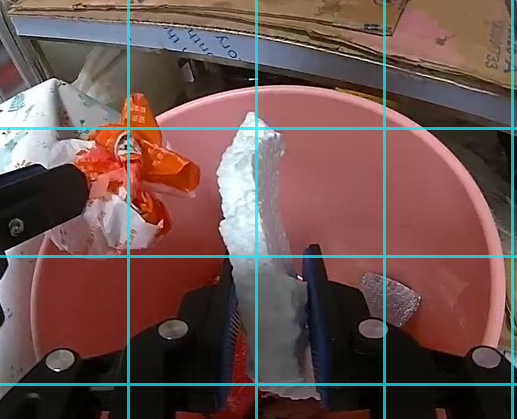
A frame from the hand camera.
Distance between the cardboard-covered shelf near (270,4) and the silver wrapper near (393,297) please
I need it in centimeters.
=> 22.3 centimetres
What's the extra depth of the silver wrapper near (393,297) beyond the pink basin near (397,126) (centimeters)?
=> 6.3 centimetres
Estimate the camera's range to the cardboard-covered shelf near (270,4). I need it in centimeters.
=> 23.1 centimetres
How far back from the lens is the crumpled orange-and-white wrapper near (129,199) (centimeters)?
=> 12.9 centimetres
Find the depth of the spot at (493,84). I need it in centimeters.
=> 16.9 centimetres
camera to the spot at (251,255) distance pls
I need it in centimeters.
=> 10.7 centimetres
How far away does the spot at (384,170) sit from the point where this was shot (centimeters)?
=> 20.8 centimetres
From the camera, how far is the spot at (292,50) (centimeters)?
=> 23.8 centimetres
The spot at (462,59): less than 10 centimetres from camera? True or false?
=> False
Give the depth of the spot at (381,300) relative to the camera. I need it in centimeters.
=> 25.9 centimetres
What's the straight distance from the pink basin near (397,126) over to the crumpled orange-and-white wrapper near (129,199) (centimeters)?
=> 13.9 centimetres
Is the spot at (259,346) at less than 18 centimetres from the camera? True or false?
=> True
